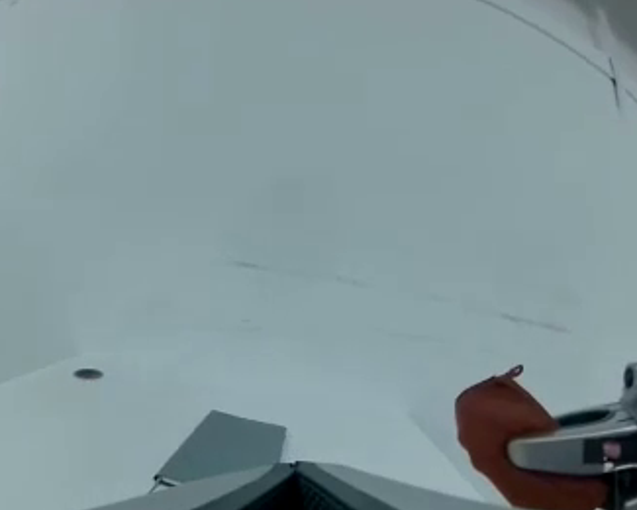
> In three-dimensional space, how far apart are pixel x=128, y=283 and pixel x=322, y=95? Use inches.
27.6 inches
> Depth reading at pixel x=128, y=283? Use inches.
26.4 inches
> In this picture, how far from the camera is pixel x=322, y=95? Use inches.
30.6 inches
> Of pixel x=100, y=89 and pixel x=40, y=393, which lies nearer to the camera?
Pixel x=40, y=393
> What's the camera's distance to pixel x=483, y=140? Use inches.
31.9 inches
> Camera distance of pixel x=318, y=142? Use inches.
29.9 inches
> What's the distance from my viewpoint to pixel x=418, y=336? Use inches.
28.4 inches
